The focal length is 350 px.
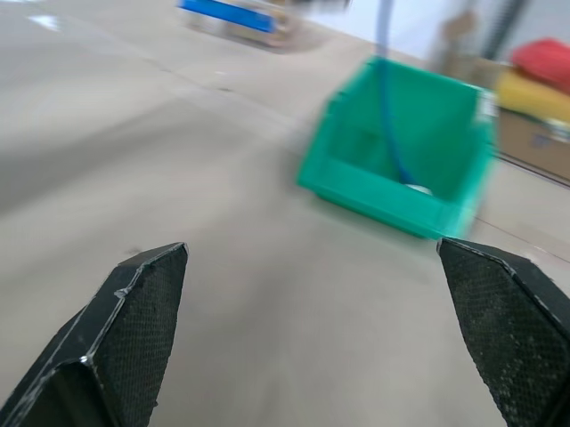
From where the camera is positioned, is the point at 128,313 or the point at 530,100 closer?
the point at 128,313

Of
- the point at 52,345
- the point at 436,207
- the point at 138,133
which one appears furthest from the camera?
the point at 138,133

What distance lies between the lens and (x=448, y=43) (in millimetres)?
380

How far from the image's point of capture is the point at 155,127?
328mm

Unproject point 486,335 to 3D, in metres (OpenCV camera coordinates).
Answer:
(0.046, 0.027, 0.077)

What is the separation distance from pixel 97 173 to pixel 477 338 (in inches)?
10.52

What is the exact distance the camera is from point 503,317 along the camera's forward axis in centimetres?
7.1

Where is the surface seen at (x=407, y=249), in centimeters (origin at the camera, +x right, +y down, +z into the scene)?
(9.2, 2.6, 25.6)

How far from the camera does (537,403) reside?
0.203ft

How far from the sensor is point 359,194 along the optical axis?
0.25m

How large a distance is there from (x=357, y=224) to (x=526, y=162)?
0.25 metres

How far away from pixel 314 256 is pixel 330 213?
0.05 meters

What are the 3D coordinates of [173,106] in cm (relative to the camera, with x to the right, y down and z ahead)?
(-11.1, -11.1, 36.4)

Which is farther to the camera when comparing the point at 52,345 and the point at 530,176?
the point at 530,176

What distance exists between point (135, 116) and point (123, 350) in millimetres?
320

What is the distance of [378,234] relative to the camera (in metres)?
0.26

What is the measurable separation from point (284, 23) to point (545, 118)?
352mm

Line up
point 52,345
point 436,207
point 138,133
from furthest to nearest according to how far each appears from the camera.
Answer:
1. point 138,133
2. point 436,207
3. point 52,345

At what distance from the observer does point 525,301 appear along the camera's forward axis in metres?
0.07

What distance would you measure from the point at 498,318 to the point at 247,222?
19.1cm

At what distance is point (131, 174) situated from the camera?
27.1 centimetres

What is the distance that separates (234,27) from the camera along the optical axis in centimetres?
51.2

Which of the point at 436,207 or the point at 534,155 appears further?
the point at 534,155
